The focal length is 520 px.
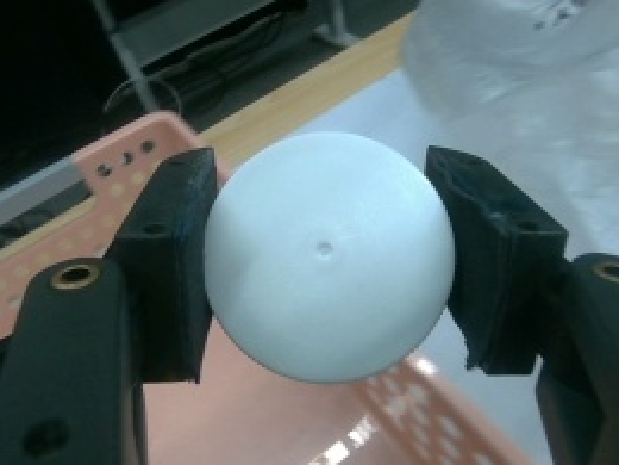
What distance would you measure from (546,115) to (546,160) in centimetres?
4.0

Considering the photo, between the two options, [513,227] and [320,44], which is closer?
[513,227]

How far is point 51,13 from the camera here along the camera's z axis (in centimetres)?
141.4

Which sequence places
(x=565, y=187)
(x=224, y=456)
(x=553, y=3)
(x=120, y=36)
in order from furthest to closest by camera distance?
(x=120, y=36)
(x=553, y=3)
(x=565, y=187)
(x=224, y=456)

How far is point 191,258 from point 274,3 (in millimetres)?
2012

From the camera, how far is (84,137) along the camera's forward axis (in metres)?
1.702

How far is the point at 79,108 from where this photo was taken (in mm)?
1629

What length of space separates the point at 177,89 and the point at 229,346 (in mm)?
1796

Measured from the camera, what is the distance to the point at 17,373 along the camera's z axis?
6.0 centimetres

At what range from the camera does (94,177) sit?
1.014 feet

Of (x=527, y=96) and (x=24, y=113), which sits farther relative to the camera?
(x=24, y=113)

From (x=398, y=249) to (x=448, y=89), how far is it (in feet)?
1.142

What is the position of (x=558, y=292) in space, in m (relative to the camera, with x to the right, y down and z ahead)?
(0.039, 0.009, 0.083)

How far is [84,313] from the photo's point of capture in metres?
0.070

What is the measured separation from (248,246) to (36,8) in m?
1.627

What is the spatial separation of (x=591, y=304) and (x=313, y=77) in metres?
0.463

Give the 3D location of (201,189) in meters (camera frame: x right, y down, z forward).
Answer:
(-0.021, -0.008, 0.101)

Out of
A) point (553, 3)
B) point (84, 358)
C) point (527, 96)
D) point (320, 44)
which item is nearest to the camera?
point (84, 358)

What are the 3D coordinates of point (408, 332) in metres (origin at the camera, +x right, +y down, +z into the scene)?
(0.018, 0.018, 0.095)

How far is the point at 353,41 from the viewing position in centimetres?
185.4

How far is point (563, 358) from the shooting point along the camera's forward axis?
0.082m

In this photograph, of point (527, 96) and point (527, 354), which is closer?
point (527, 354)

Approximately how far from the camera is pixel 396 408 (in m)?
0.208
